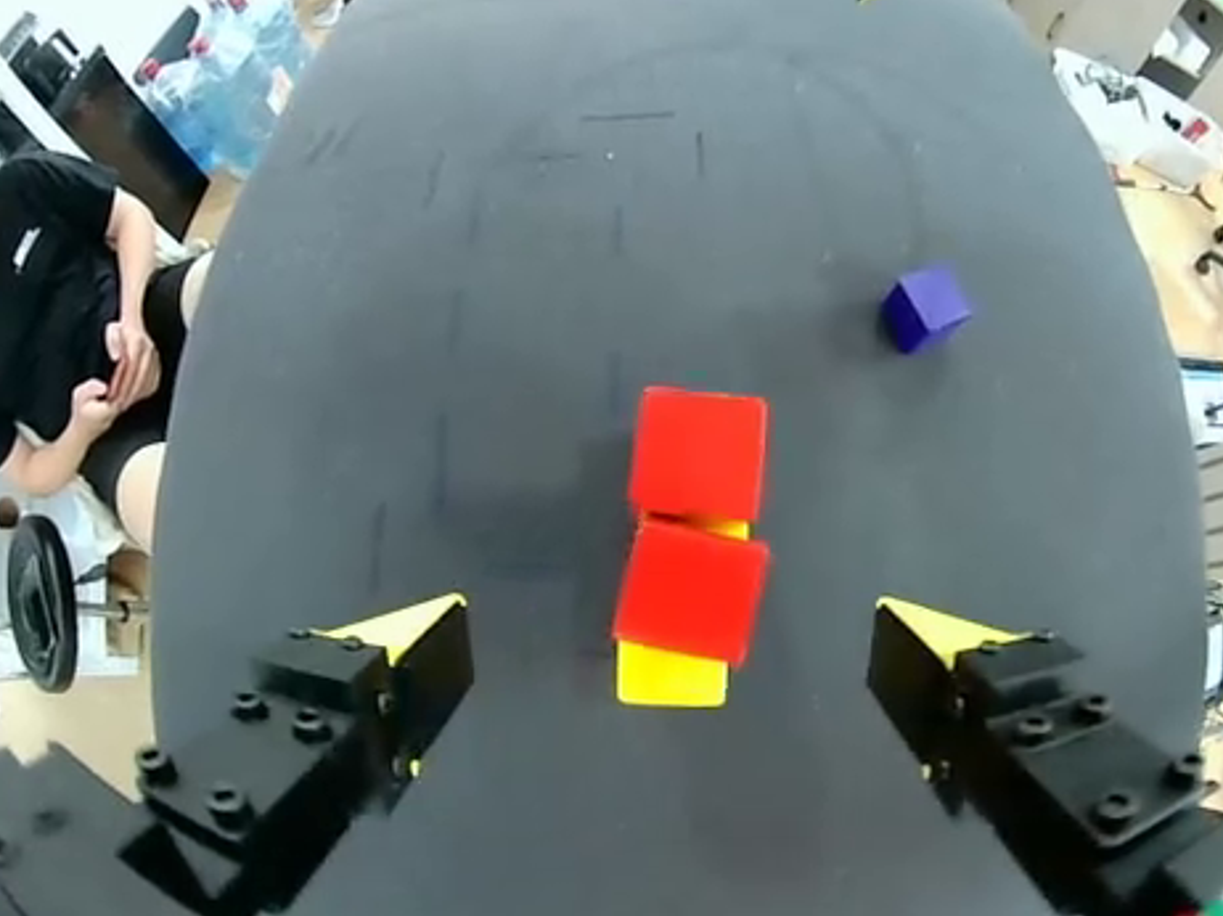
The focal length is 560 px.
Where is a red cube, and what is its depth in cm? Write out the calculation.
Pixel: (692, 583)
Edge pixels: (627, 576), (755, 606)
Size in the image = sqrt((755 - 627)^2 + (606 - 576)^2) = 131 px
Actual size ≈ 3.1 cm
Distance from the camera = focal length * actual size / size in the image = 560 * 3.1 / 131 = 13.3 cm
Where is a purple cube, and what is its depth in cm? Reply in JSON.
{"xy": [922, 311], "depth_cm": 24.4}
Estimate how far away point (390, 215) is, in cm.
30.0
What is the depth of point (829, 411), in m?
0.261
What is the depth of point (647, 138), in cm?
31.5
